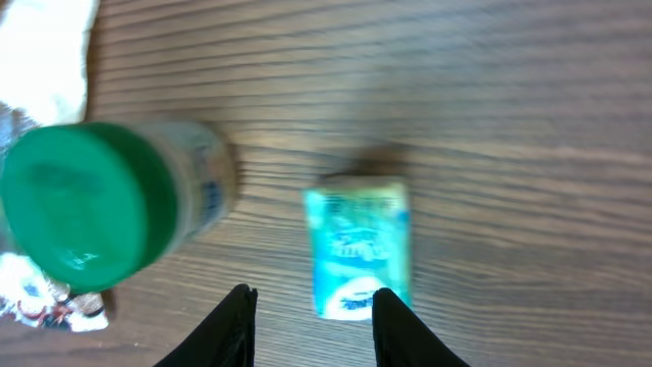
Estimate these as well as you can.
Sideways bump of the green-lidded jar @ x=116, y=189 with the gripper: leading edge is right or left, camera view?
Left.
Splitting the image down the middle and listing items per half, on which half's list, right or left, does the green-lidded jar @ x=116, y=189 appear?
Left.
